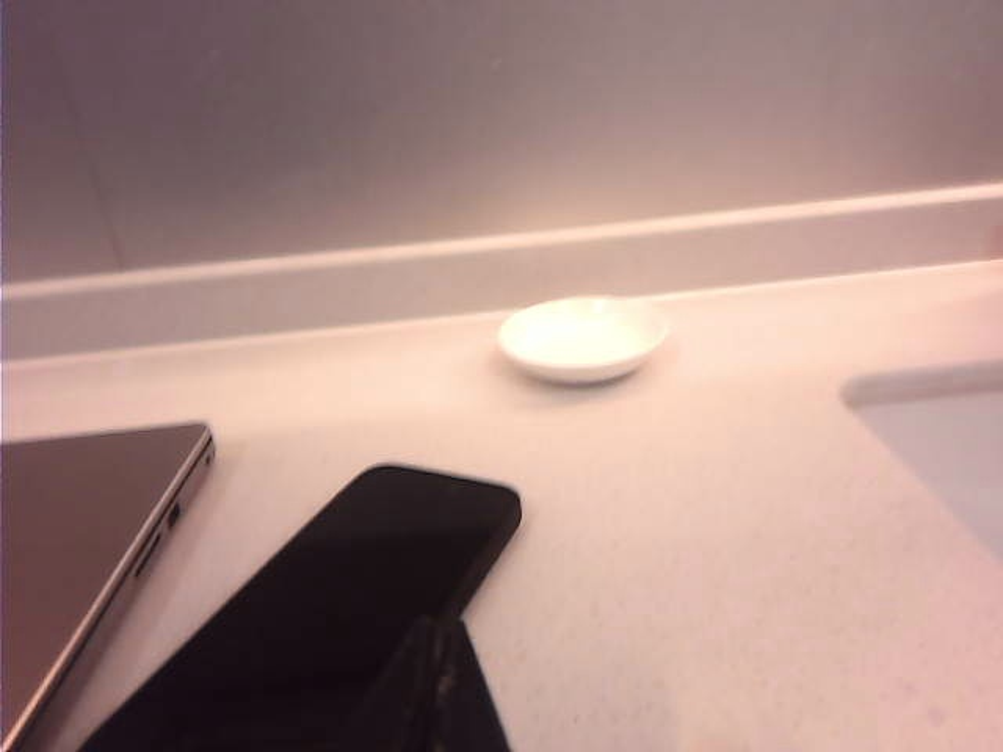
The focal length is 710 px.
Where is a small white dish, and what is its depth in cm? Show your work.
Pixel: (572, 340)
Opposite edges: (499, 339), (663, 339)
Apparent span = 663 - 499 = 164 px
Physical span ~ 9.8 cm
Distance from the camera = focal length * physical span / apparent span = 710 * 9.8 / 164 = 42.4 cm
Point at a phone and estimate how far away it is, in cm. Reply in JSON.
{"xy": [405, 544], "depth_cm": 27.9}
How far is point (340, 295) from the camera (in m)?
0.510
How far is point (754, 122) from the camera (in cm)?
49.0
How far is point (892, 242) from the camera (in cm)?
51.6
